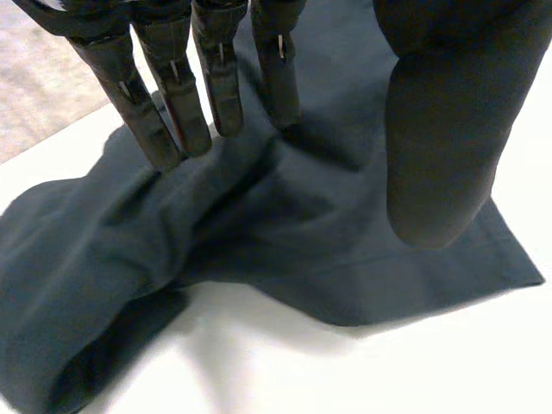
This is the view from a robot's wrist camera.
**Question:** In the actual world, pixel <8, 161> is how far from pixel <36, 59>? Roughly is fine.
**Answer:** In the real scene, pixel <8, 161> and pixel <36, 59> are separated by 183 mm, point to point.

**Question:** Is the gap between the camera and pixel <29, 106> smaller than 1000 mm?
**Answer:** yes

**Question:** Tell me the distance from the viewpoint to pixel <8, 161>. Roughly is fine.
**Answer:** The camera is separated from pixel <8, 161> by 584 mm.

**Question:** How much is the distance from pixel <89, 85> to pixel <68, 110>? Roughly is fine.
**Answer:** The straight-line distance between pixel <89, 85> and pixel <68, 110> is 63 mm.

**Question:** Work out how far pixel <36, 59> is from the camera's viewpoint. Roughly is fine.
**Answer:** The distance from the camera to pixel <36, 59> is 578 mm.

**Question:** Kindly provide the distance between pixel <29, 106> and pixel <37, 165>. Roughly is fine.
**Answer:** In the real scene, pixel <29, 106> and pixel <37, 165> are separated by 134 mm, point to point.

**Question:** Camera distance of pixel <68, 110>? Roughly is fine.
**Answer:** In this image, the depth of pixel <68, 110> is roughly 635 mm.

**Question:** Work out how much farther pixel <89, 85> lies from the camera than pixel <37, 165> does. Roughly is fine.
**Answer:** Pixel <89, 85> sits deeper in the scene than pixel <37, 165>, by 114 mm.

